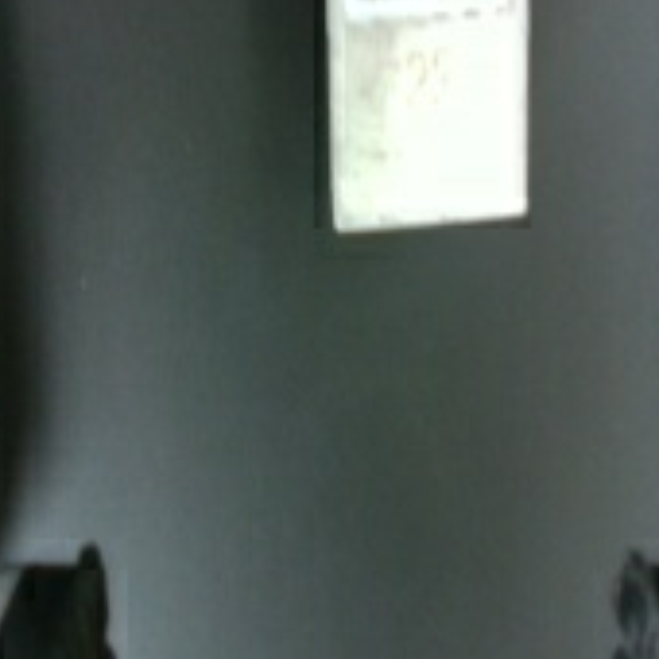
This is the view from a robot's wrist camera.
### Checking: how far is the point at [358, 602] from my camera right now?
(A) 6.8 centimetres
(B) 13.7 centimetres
B

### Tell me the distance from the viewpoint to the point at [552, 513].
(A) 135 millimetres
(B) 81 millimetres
A

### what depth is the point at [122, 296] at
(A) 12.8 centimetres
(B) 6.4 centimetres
A

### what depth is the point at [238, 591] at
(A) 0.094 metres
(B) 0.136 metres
B

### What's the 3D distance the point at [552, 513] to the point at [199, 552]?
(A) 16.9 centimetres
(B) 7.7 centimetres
B

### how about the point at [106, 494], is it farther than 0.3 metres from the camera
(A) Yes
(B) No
B

